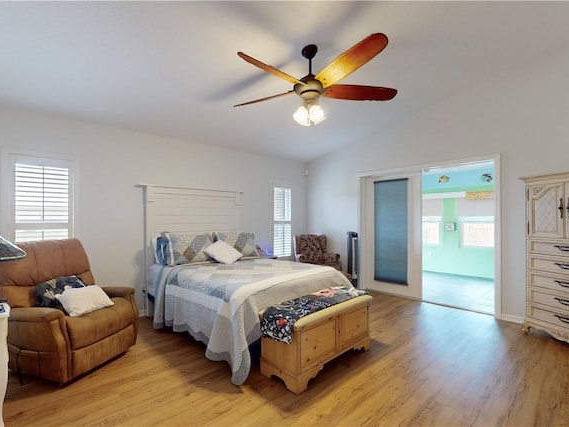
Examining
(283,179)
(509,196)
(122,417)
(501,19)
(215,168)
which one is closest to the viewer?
(122,417)

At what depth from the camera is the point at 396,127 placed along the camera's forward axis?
4623mm

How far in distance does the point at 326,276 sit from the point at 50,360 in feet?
7.92

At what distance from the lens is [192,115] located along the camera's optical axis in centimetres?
363

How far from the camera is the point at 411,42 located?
2735mm

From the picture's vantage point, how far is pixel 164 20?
2179 mm

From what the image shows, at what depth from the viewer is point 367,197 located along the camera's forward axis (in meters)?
5.18

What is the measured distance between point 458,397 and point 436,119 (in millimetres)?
3552

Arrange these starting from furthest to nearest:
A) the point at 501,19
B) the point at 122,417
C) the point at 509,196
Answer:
the point at 509,196 → the point at 501,19 → the point at 122,417

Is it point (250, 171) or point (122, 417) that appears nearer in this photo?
point (122, 417)

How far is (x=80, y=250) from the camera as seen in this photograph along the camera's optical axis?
313 centimetres

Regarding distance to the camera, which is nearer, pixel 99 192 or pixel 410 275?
pixel 99 192

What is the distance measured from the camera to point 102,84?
2.81 meters

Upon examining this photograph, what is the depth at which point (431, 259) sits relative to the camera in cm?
714

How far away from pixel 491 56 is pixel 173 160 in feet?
13.4

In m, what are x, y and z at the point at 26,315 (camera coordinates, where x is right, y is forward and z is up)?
(-1.94, 2.24, -0.77)

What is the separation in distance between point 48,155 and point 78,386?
2424mm

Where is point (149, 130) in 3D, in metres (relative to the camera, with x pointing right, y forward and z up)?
(-1.77, 3.87, 1.10)

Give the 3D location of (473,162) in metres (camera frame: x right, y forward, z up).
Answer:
(2.56, 3.85, 0.69)

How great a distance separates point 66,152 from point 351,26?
3.32 metres

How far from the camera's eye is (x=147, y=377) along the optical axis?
95.3 inches

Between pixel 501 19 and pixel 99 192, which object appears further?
pixel 99 192

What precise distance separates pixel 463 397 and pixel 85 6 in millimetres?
3801
